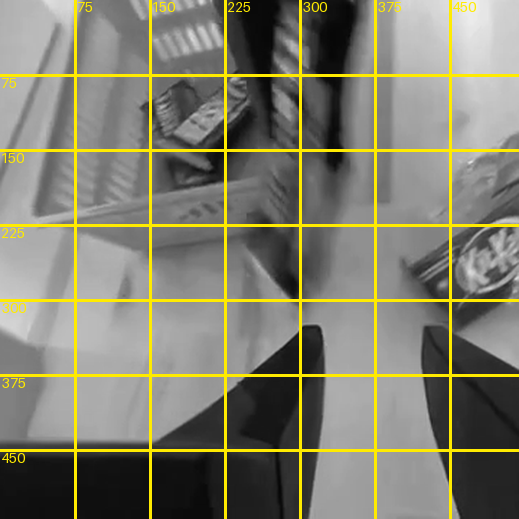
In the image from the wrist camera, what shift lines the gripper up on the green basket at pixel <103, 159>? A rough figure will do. 12 cm left / 3 cm up.
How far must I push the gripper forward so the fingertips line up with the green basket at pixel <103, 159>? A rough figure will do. Around 13 cm.
